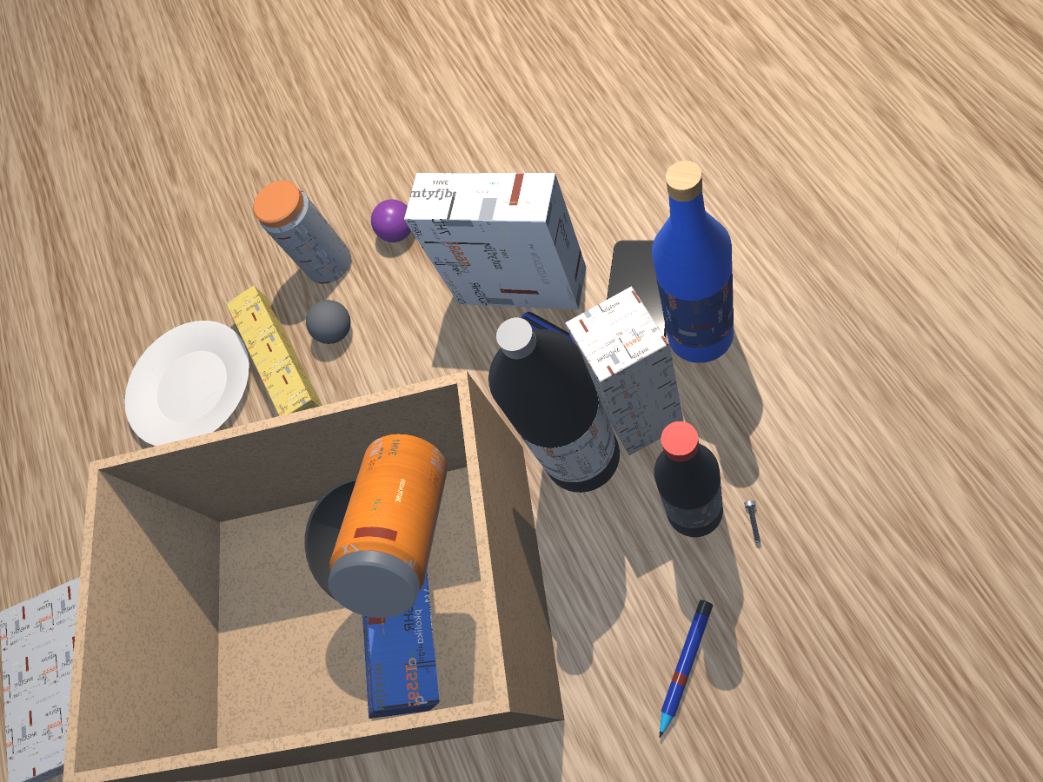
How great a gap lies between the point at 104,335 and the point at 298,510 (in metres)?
0.44

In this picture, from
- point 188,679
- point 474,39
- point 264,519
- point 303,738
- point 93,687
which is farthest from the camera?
point 474,39

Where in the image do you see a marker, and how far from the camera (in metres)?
(685,664), 0.823 metres

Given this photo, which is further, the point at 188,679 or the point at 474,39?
the point at 474,39

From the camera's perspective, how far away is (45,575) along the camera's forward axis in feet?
3.48

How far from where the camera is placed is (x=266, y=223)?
3.297 ft

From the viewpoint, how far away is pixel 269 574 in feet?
3.22

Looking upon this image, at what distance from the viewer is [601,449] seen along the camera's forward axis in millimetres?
854

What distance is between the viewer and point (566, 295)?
0.99 m

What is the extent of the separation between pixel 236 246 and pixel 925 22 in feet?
3.19

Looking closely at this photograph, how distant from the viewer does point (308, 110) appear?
1.27 metres

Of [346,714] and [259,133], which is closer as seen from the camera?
[346,714]

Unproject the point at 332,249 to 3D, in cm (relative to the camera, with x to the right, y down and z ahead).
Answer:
(-24.6, -18.4, 108.4)

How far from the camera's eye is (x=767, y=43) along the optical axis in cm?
111.1

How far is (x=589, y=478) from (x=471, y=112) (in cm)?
59.3

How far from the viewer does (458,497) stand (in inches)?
37.89

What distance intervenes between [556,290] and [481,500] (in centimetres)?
34.9

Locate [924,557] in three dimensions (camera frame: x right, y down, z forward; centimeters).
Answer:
(39.8, 16.4, 82.2)
